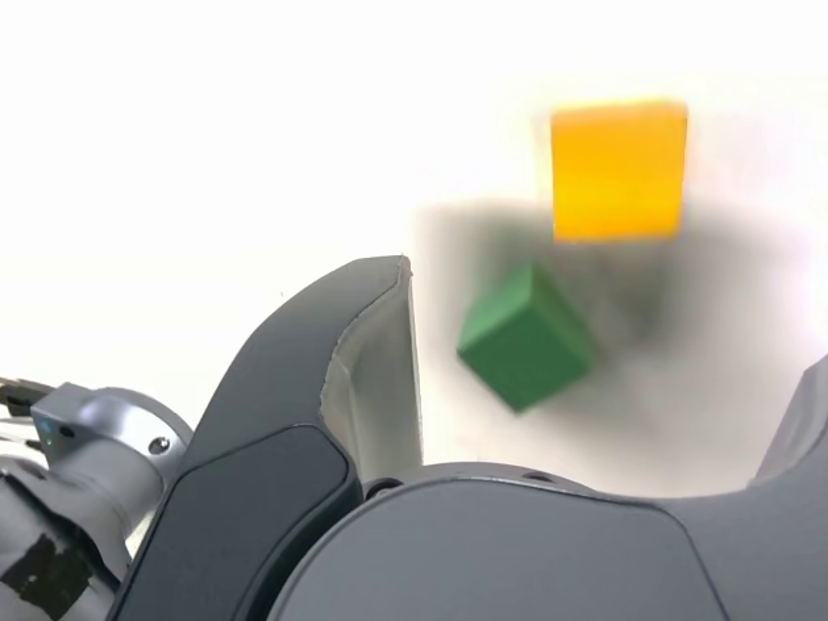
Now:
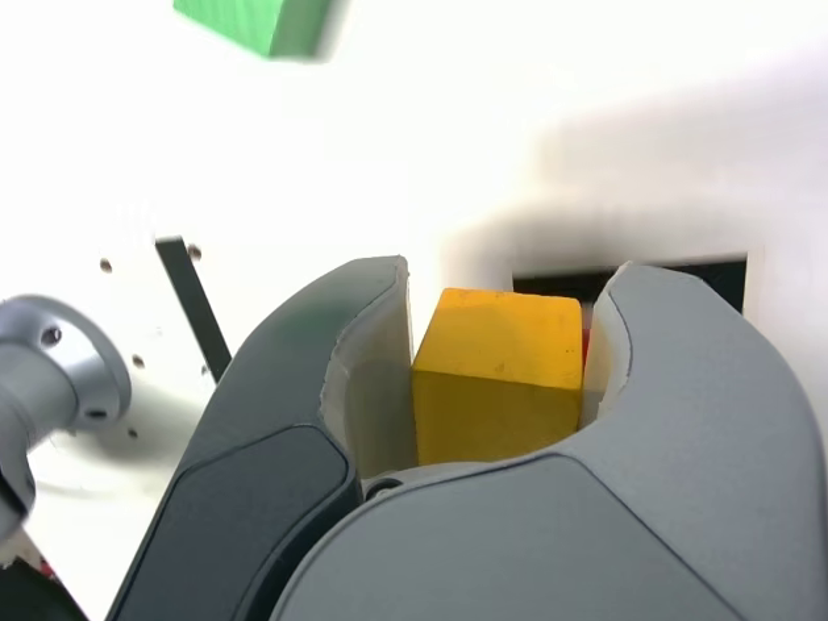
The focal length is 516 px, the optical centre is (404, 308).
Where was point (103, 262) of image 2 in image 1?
hidden
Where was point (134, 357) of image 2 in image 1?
hidden
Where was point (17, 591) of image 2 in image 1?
out of view
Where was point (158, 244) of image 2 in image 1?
hidden
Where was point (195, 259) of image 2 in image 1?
hidden
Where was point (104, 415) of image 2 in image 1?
hidden
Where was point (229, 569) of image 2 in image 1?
on the gripper
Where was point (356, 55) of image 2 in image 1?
hidden
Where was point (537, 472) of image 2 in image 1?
on the gripper
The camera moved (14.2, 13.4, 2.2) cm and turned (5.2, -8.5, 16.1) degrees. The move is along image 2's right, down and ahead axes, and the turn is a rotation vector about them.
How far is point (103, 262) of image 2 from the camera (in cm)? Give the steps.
Same point in image 1: hidden, so can't triangulate
Depth ≈ 29.9 cm
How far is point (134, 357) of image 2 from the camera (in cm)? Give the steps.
Same point in image 1: hidden, so can't triangulate
Depth ≈ 32.9 cm
